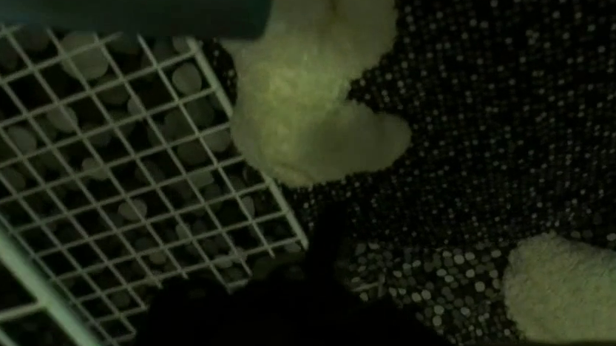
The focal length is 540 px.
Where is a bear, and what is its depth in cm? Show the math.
Pixel: (309, 116)
Endpoints: (229, 54), (395, 35)
Size in pixels = √((395 − 229)² + (54 − 35)²) = 167 px
True size ≈ 9.8 cm
Distance from the camera = focal length × true size ÷ size in pixels = 540 × 9.8 ÷ 167 = 31.7 cm
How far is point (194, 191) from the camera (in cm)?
41.1
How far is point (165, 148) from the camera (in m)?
0.39
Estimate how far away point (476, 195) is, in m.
0.41
